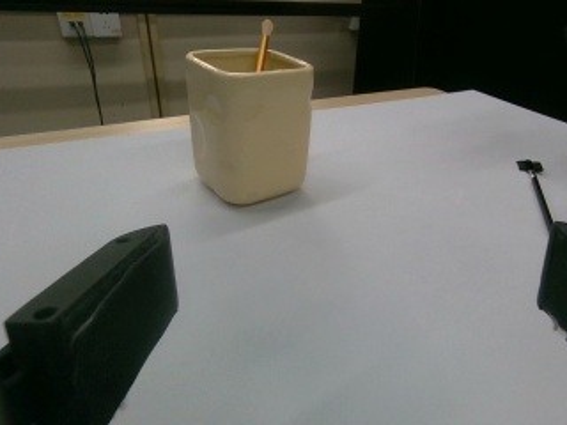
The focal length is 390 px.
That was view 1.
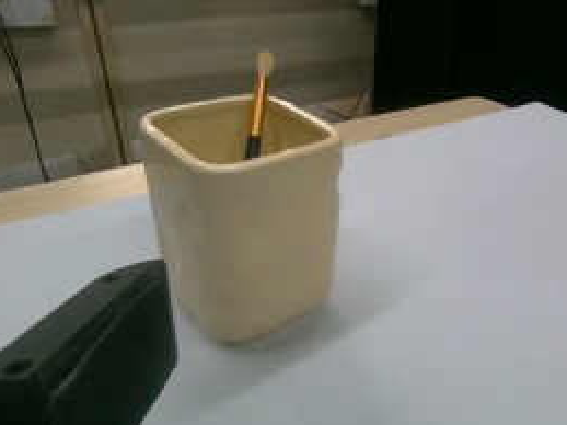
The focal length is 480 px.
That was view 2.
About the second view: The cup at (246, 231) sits 21.7 cm from the camera.
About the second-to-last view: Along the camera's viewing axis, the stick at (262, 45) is 33.6 cm out.
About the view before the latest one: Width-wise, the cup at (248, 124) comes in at 9.5 cm.
